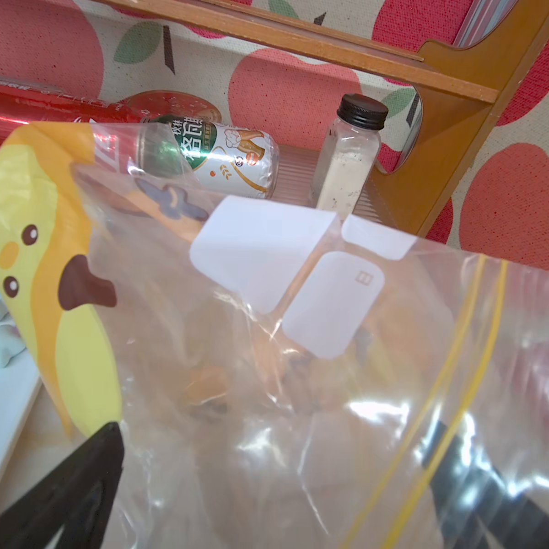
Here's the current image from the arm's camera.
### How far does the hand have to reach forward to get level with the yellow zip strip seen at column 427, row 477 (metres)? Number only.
0.031

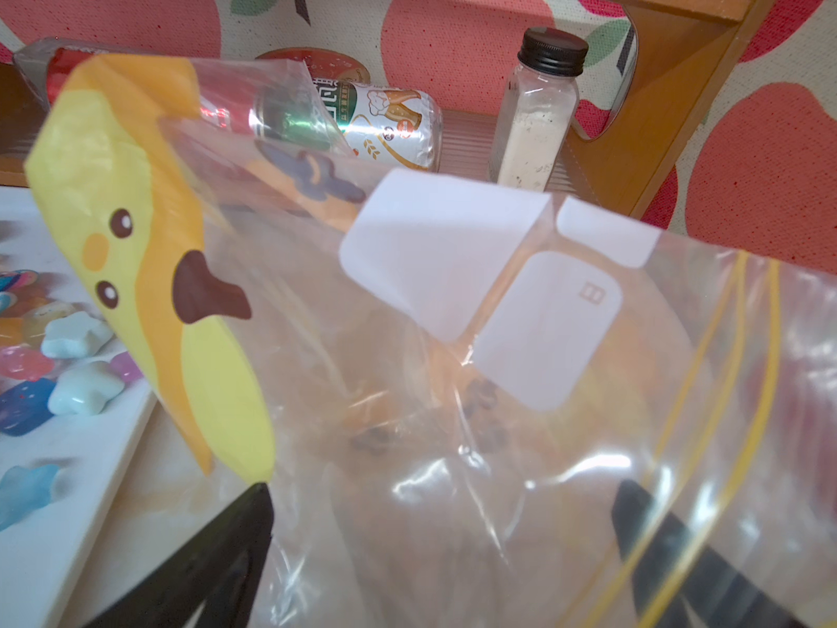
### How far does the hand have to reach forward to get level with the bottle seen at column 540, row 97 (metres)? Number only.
0.202

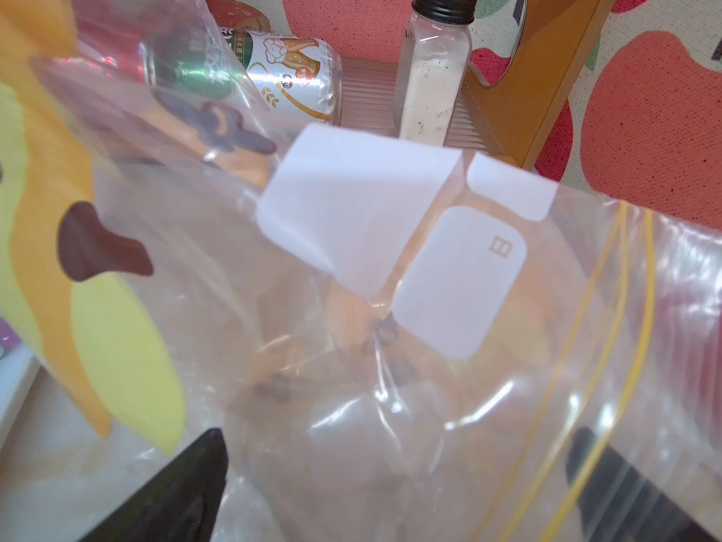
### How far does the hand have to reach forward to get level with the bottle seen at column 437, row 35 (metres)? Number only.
0.209

